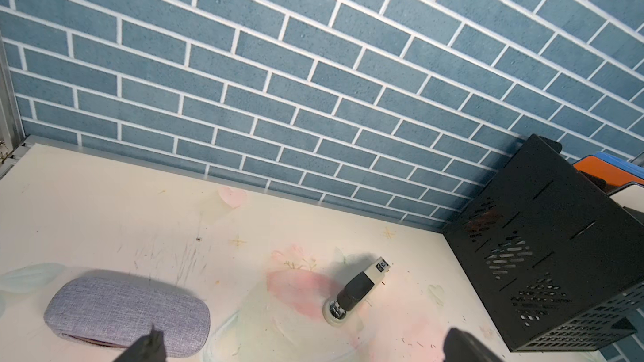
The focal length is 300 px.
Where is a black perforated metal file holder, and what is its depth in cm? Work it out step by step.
Position in the image: (554, 253)
Edges: (497, 329), (614, 201)
Apparent size = sqrt((614 - 497)**2 + (329 - 201)**2) = 173 px
Actual size ~ 27.3 cm
Depth = focal length * actual size / apparent size = 300 * 27.3 / 173 = 47.3 cm
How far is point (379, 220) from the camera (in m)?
0.644
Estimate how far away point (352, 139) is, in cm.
55.0
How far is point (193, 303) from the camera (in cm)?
35.0
